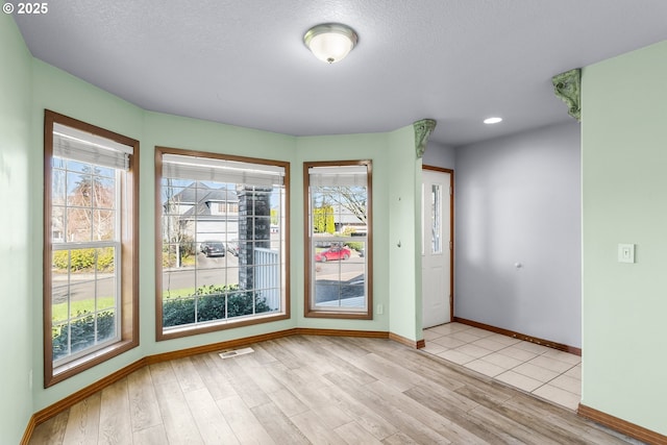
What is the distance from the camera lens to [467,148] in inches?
182

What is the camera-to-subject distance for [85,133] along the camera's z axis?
2619 millimetres

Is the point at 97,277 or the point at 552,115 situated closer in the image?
the point at 97,277

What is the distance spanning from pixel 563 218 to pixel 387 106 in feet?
7.77

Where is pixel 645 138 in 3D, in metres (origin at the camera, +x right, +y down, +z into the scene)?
(2.02, -0.55, 2.11)

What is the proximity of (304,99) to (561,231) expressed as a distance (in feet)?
10.4

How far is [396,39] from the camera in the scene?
78.2 inches

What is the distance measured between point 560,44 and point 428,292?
3.21 m

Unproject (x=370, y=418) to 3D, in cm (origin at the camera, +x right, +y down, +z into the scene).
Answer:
(26, 140, 234)

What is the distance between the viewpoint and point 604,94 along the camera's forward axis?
2291mm

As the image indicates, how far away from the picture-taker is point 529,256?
155 inches

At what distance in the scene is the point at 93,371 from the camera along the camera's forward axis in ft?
8.79

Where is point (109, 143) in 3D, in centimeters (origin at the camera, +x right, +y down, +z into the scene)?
(-195, -69, 284)

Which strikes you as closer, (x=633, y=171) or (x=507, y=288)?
(x=633, y=171)

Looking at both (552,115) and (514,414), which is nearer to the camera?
(514,414)

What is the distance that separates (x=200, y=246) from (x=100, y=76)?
1814 millimetres

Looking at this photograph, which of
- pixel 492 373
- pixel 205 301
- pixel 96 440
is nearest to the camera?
pixel 96 440

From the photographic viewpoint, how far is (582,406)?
237cm

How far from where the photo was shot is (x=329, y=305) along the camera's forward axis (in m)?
4.21

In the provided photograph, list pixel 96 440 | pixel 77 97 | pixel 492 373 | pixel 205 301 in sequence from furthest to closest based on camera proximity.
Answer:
pixel 205 301 → pixel 492 373 → pixel 77 97 → pixel 96 440

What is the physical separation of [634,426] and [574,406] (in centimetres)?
37

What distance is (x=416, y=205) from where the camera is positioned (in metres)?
3.74

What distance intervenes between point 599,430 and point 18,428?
367cm
